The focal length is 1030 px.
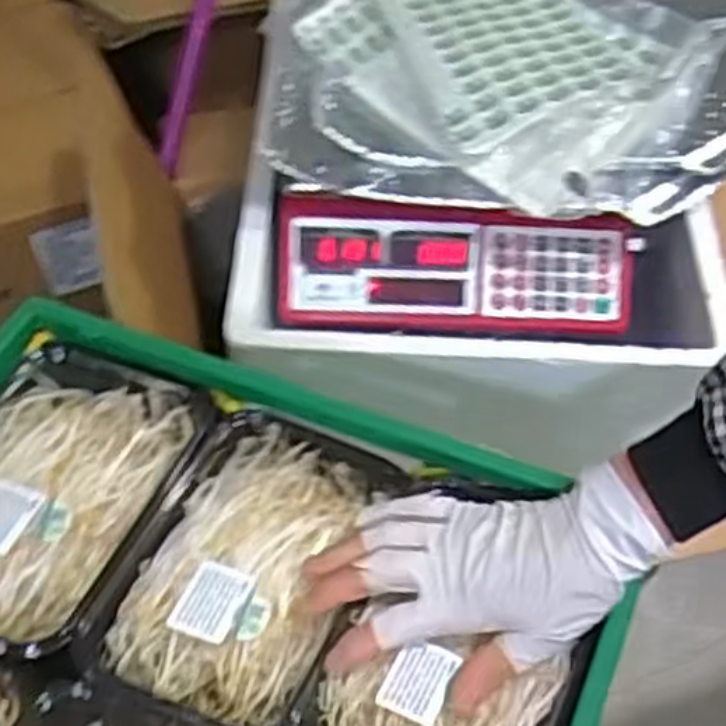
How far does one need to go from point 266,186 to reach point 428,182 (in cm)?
14.0

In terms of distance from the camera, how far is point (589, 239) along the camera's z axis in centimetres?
91.1

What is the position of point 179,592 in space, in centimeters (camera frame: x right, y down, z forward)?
(-9.5, 12.0, 53.8)

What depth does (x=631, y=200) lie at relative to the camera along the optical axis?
2.800 feet

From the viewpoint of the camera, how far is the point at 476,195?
87.6cm

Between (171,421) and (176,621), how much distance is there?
14.7cm

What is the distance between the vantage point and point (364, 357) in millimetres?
825

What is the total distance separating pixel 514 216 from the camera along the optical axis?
88.8 centimetres

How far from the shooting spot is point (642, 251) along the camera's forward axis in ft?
3.349

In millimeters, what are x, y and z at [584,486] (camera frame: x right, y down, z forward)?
(108, 60, 493)

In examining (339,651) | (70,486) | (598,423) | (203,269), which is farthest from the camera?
(203,269)

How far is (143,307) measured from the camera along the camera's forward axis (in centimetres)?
100.5

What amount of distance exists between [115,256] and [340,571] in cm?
56.7

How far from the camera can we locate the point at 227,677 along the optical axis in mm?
514

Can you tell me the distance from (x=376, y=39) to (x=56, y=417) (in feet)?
1.666

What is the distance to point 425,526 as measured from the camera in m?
0.527

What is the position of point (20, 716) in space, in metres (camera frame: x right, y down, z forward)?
(-0.168, 0.174, 0.507)

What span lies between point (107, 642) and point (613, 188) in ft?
1.810

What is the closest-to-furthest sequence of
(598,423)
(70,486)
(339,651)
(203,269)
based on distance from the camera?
1. (339,651)
2. (70,486)
3. (598,423)
4. (203,269)

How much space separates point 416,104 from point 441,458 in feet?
1.415

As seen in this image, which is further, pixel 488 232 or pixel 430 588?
pixel 488 232

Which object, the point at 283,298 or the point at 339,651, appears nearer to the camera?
the point at 339,651
